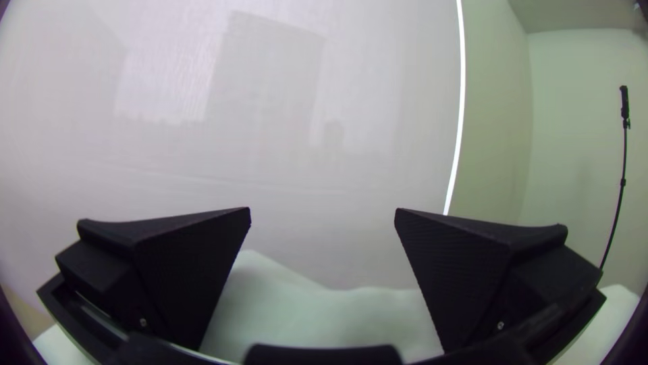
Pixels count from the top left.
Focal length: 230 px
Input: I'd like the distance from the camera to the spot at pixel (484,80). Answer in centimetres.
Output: Around 49.6 centimetres
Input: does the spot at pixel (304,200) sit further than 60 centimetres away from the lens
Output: No
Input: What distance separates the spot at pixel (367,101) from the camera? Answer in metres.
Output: Around 0.387 metres
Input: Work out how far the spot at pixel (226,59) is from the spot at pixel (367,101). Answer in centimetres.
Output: Around 23.8 centimetres
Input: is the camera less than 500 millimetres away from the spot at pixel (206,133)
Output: Yes
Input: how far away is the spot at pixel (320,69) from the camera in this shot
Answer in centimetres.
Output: Around 34.2 centimetres
